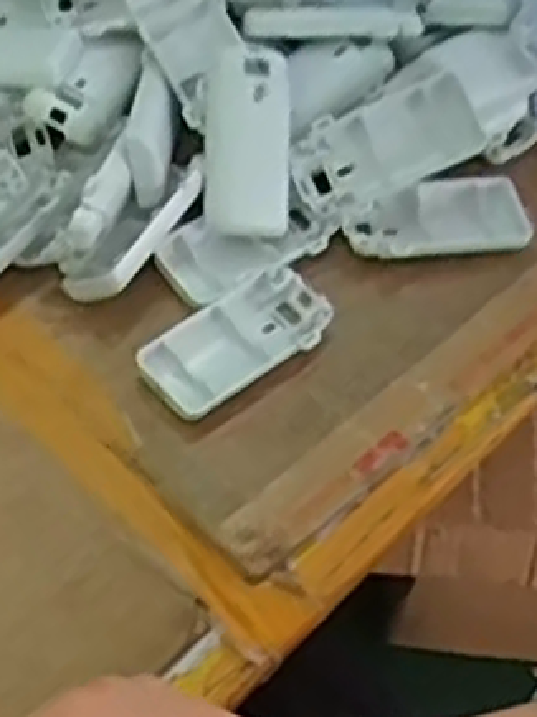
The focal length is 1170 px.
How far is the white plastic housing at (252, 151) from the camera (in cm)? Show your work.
Opposite edges: (246, 43), (246, 236)
True size ≈ 9.8 cm
Size in pixels = 236 - 43 = 193 px
Depth = focal length · true size / size in pixels = 1170 · 9.8 / 193 = 59.4 cm
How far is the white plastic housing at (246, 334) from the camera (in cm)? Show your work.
Opposite edges: (155, 392), (314, 290)
True size ≈ 9.2 cm
Size in pixels = √((314 - 155)² + (392 - 290)²) = 189 px
Depth = focal length · true size / size in pixels = 1170 · 9.2 / 189 = 57.0 cm
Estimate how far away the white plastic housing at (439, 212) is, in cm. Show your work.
Opposite edges: (343, 227), (526, 211)
True size ≈ 9.6 cm
Size in pixels = √((526 - 343)² + (227 - 211)²) = 184 px
Depth = focal length · true size / size in pixels = 1170 · 9.6 / 184 = 61.0 cm
